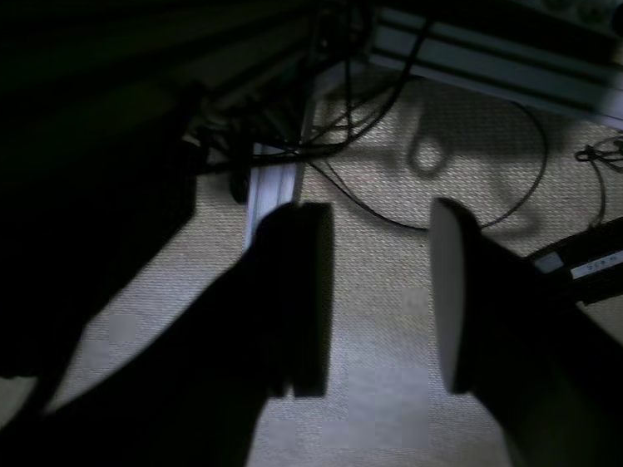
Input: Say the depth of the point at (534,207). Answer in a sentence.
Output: The camera is separated from the point at (534,207) by 0.628 metres.
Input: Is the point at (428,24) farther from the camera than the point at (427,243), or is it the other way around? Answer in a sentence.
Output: Looking at the point at (428,24) and the point at (427,243), the one further back is the point at (427,243).
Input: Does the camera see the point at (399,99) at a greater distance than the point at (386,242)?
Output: Nope
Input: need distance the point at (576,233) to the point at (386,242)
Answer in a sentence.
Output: Measured point to point, the point at (576,233) and the point at (386,242) are 0.288 metres apart.
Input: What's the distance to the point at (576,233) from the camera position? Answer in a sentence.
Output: Relative to the camera, the point at (576,233) sits at a depth of 0.634 metres.
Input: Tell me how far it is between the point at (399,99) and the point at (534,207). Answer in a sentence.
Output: A string stretched from the point at (399,99) to the point at (534,207) would measure 0.252 metres.
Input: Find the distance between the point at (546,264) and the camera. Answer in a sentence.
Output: The point at (546,264) sits 0.638 metres from the camera.
